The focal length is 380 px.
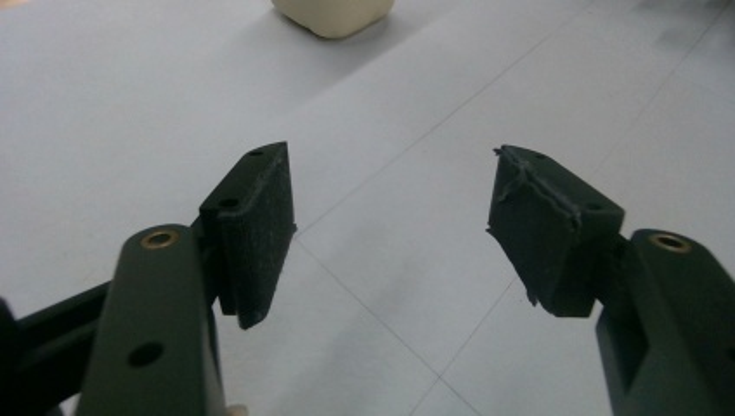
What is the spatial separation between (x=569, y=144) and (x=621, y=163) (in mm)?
32

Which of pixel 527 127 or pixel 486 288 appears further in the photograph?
pixel 527 127

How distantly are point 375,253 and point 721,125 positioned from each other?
0.264 metres

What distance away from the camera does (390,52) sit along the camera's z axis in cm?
27.6

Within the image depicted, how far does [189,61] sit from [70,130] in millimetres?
86

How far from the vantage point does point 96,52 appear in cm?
25.7

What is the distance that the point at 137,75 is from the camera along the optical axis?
0.248m

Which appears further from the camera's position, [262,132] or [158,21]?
[158,21]

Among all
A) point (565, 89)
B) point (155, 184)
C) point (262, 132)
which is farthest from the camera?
point (565, 89)

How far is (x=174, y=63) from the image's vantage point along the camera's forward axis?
0.257m

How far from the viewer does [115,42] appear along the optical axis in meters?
0.265

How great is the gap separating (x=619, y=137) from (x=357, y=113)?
171 mm

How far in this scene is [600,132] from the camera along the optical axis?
244 millimetres

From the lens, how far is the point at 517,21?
31.5 cm

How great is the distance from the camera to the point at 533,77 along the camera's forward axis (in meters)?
0.272

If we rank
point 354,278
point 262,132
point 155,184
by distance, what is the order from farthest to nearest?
point 262,132 → point 155,184 → point 354,278

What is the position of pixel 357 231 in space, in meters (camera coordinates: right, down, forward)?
(-0.004, 0.012, 0.193)

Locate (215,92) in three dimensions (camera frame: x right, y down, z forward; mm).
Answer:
(-97, -74, 243)

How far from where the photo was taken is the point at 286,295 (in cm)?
17.1

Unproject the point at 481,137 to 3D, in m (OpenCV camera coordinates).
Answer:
(0.073, -0.044, 0.237)

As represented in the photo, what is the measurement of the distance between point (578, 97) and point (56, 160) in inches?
12.96

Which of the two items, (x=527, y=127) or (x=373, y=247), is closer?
(x=373, y=247)

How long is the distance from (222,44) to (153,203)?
0.461 feet
